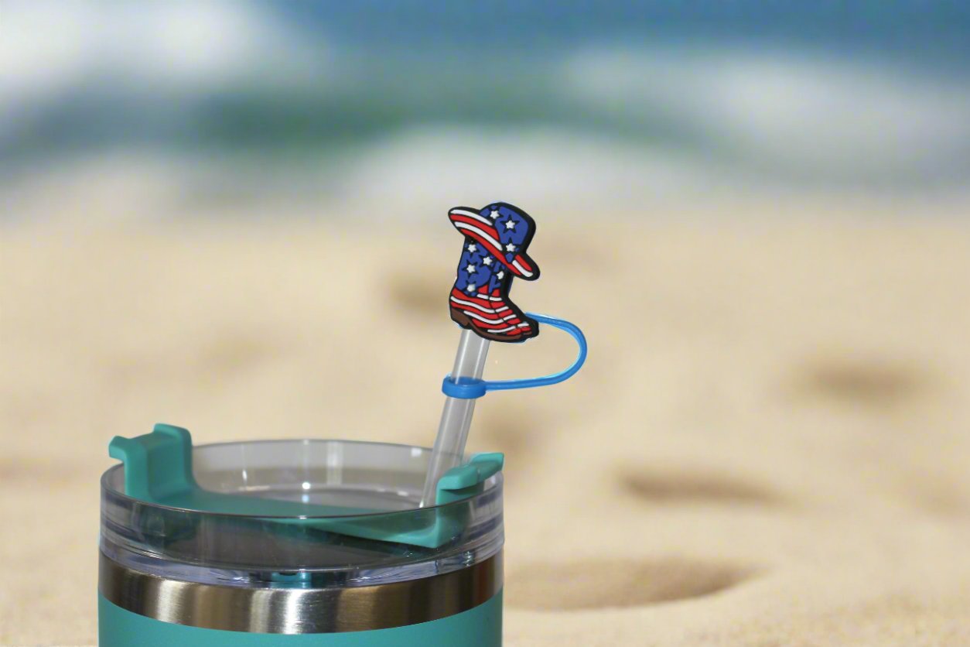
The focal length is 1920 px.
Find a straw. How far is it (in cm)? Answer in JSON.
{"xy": [456, 415], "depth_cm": 48.8}
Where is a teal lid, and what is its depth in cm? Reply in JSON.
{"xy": [182, 491], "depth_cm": 51.2}
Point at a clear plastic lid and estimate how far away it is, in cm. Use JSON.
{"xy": [305, 539], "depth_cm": 45.5}
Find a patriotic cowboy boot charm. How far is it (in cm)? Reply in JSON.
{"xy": [493, 271], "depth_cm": 48.0}
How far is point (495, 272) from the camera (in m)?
0.480
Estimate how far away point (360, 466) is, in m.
0.528
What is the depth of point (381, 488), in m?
0.526
